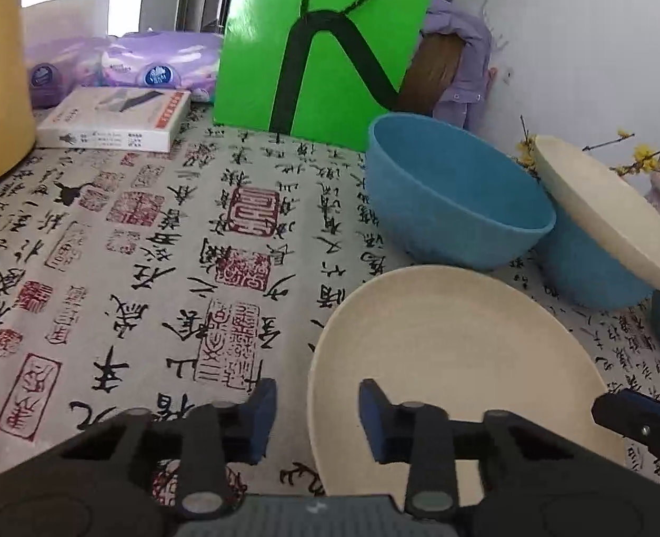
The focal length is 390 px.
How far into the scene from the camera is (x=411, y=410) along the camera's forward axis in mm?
96

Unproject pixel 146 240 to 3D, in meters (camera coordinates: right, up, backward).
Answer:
(-0.115, 0.019, -0.228)

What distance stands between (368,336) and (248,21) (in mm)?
287

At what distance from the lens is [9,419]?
0.126 metres

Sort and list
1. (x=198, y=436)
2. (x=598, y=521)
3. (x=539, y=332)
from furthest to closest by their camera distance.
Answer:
(x=539, y=332) → (x=198, y=436) → (x=598, y=521)

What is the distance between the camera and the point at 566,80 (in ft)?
3.866

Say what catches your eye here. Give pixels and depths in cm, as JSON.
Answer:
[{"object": "book", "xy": [116, 119], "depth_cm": 28.8}, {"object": "blue bowl", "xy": [453, 204], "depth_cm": 20.6}, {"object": "cream plate", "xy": [453, 362], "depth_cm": 21.7}, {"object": "green paper bag", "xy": [321, 35], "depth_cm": 30.8}]

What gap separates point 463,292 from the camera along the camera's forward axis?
237 mm

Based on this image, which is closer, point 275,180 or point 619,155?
point 275,180

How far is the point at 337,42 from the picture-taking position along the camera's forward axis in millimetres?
313

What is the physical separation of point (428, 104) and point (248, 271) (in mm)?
877

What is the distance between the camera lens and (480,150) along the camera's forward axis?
31.3 centimetres

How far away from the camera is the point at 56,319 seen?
0.171 meters

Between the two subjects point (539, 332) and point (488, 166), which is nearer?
point (539, 332)

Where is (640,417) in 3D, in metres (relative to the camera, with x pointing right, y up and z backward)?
(0.164, -0.075, -0.147)

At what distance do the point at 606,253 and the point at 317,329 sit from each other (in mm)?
212

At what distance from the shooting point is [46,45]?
0.284m

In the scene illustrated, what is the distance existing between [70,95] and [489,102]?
1.874 metres
